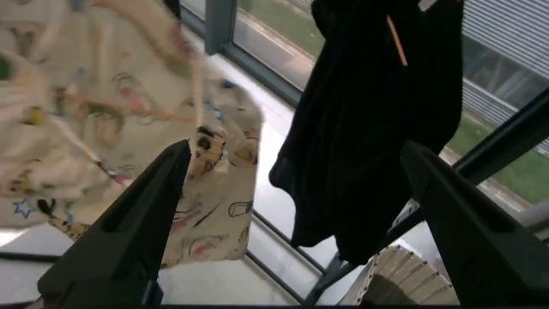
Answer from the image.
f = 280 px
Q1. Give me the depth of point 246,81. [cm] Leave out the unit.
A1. 181.0

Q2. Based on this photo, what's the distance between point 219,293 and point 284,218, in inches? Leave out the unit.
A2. 16.4

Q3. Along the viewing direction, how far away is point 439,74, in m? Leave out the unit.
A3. 0.422

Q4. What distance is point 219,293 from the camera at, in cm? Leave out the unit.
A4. 100.1

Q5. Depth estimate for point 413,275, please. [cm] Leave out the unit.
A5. 75.7

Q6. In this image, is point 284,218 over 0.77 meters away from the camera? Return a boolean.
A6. True

